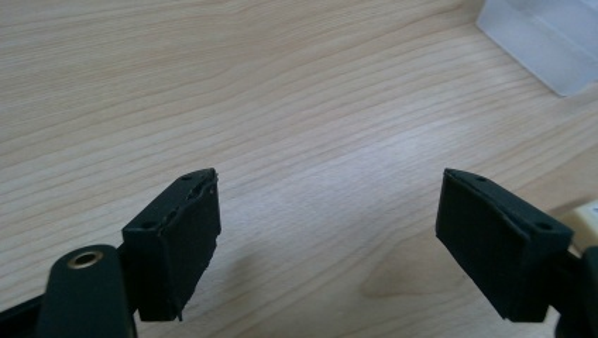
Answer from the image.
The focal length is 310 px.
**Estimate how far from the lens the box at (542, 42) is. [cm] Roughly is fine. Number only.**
16

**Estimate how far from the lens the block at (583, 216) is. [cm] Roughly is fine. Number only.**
11

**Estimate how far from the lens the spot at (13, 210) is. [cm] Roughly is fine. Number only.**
12

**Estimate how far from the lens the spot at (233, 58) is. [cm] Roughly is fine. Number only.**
17

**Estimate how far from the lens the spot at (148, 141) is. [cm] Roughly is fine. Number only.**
14

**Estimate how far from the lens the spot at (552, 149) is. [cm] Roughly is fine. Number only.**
14

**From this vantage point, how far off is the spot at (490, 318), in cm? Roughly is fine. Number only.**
10

